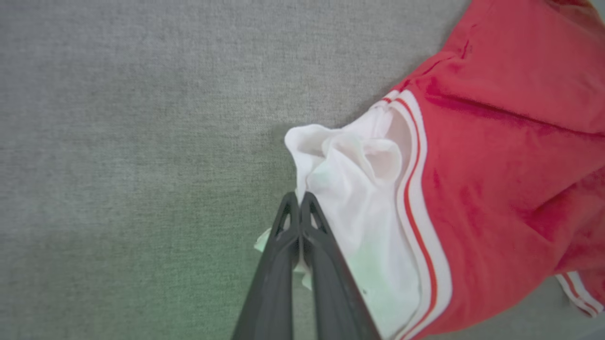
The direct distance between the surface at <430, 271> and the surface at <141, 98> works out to 17.5 centimetres.
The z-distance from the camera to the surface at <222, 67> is 12.7 centimetres.
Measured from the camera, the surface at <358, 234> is 11.4 centimetres away.
